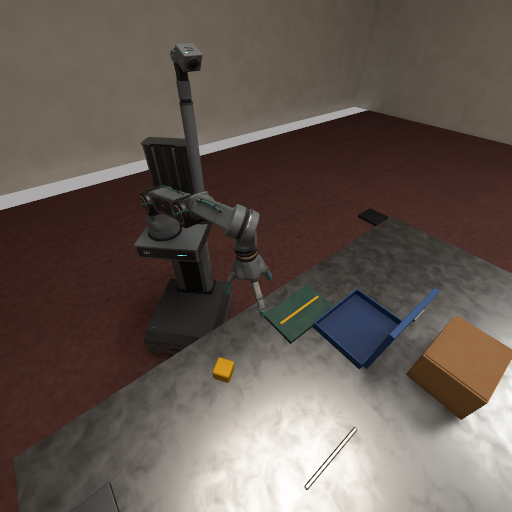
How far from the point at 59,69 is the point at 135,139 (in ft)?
3.62

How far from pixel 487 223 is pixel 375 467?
3354mm

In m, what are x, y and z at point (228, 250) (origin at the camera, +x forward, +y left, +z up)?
(2.623, 0.270, 0.054)

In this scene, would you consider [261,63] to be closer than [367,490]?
No

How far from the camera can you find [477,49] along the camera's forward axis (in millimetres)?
4707

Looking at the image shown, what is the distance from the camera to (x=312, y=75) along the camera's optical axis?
545.9 cm

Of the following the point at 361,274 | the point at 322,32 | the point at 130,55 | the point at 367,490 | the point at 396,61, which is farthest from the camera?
the point at 396,61

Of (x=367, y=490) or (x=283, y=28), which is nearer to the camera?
(x=367, y=490)

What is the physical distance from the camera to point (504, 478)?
717mm

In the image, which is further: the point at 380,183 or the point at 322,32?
the point at 322,32

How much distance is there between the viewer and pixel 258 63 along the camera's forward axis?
459.2 cm

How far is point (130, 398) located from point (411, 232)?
5.172 feet

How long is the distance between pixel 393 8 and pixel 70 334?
25.358ft

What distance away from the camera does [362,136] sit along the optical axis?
5.15 metres

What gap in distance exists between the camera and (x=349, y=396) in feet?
2.85

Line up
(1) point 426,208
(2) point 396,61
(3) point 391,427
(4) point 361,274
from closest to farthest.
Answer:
(3) point 391,427
(4) point 361,274
(1) point 426,208
(2) point 396,61

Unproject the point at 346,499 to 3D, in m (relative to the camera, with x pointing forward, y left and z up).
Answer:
(0.683, -0.232, -0.623)

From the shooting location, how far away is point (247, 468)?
0.73 metres

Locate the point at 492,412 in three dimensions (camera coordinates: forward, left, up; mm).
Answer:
(837, -741, -491)

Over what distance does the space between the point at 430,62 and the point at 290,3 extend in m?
3.04

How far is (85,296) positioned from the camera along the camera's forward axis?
2181 millimetres

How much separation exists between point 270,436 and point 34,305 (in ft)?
7.33

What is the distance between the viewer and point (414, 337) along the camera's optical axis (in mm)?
1031
